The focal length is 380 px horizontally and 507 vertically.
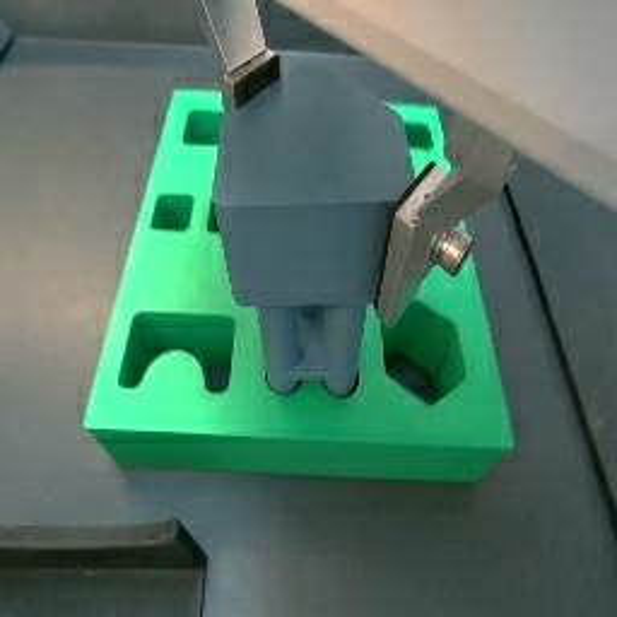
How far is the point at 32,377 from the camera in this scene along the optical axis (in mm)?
253

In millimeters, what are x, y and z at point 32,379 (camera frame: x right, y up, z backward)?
(-183, -36, -253)

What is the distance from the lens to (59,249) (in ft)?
0.992

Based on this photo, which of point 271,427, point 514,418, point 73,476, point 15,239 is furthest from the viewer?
point 15,239

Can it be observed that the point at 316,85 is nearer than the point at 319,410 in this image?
Yes

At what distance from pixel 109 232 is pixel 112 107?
0.137 metres

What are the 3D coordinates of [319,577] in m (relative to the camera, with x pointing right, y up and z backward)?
(0.010, -0.112, -0.208)

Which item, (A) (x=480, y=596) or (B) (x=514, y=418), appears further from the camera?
(B) (x=514, y=418)

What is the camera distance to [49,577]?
199mm

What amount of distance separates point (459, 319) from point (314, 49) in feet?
1.056

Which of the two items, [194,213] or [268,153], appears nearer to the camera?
[268,153]

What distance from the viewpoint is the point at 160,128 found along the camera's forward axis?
373 millimetres

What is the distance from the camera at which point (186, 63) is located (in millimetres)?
426

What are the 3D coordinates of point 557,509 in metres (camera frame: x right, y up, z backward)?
(0.158, -0.093, -0.229)

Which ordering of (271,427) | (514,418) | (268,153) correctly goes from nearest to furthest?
(268,153) → (271,427) → (514,418)

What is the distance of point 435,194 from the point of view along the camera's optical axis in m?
0.104

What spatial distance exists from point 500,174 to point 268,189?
0.063 meters

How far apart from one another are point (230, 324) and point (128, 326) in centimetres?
5.8

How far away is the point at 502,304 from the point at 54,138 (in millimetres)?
422

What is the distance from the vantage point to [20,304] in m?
0.278

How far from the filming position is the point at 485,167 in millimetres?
90

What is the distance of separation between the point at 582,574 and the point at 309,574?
157 millimetres

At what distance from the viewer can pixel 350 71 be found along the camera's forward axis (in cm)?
43.0
